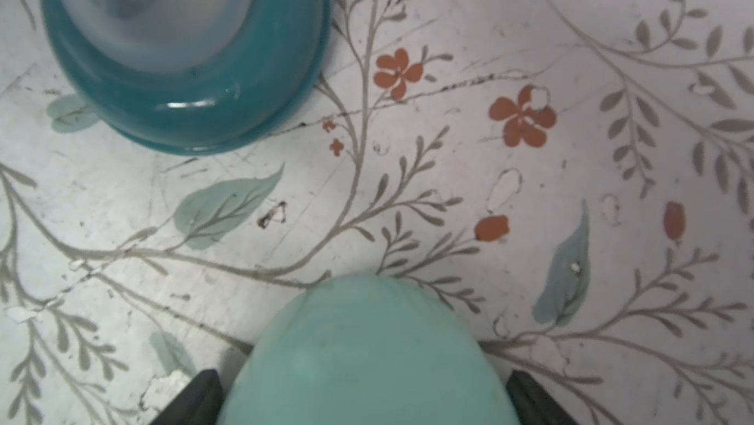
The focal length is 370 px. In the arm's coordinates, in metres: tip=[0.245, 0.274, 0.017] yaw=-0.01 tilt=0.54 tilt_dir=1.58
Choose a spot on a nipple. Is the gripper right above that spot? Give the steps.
Nipple: pixel (183, 9)
Going straight down, the gripper lands at: (366, 387)
Gap right in the image ~ -0.039 m
Gap up in the image ~ 0.084 m
Image right, in the arm's axes = (cos(yaw), sin(yaw)) = (cos(-0.01), sin(-0.01)) = (1.000, -0.010)
Image up, in the arm's axes = (-sin(yaw), cos(yaw)) = (0.010, 1.000)
Move = gap right * image right + gap up * image up = -0.039 * (1.000, -0.010) + 0.084 * (0.010, 1.000) = (-0.038, 0.084) m
New position = tip + move = (0.245, 0.274) + (-0.038, 0.084) = (0.207, 0.358) m
Length of the move = sqrt((-0.038)**2 + 0.084**2) = 0.092 m
Lined up (within 0.02 m)? 0.092 >= 0.02, so no
